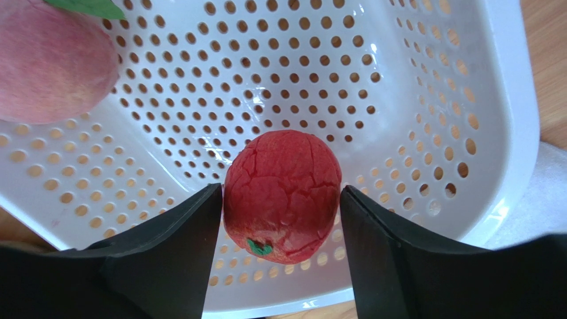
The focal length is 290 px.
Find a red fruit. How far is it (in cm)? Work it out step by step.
Location: (284, 176)
Opposite edges: (265, 258), (297, 131)
Size in pixels = √((297 − 265)² + (258 − 131)²) = 131 px
Actual size ≈ 6.1 cm
Depth = focal length × actual size / size in pixels = 290 × 6.1 / 131 = 13.5 cm
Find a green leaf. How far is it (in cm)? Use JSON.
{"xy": [111, 12], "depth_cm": 16.4}
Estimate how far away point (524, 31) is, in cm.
8.2
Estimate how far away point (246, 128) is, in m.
0.20
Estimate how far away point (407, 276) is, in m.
0.07
